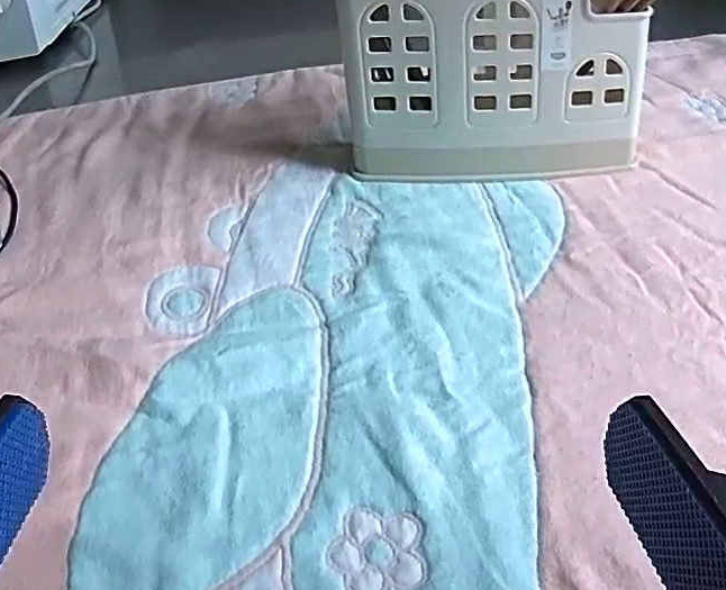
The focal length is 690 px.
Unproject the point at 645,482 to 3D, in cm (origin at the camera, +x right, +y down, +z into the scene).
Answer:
(4.5, 3.1, 10.1)

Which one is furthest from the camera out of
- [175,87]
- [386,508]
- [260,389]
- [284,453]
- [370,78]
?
[175,87]

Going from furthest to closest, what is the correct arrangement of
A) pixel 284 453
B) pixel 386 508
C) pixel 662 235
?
pixel 662 235, pixel 284 453, pixel 386 508

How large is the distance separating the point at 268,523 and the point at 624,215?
27.0 centimetres

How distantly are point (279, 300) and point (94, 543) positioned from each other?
160mm

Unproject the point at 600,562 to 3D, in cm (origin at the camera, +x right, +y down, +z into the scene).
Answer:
(8.9, 10.2, 23.5)

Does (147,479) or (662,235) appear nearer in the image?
(147,479)

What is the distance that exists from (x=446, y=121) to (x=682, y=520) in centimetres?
35.8

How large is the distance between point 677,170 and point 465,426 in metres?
0.256

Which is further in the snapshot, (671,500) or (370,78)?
(370,78)

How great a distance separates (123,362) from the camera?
0.329m

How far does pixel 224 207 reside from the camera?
435 mm

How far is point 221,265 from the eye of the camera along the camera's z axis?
1.274ft

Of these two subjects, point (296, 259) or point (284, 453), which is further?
point (296, 259)

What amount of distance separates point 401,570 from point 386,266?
0.177 meters

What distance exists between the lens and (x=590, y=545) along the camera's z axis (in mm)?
241

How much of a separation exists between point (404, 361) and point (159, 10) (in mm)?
751

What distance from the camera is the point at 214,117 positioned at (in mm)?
540

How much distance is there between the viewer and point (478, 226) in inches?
15.72

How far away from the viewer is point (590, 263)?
1.191 feet

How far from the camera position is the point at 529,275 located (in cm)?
36.3

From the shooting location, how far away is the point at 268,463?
0.283 m

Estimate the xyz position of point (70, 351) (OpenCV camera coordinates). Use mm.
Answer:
(-151, 32, 337)
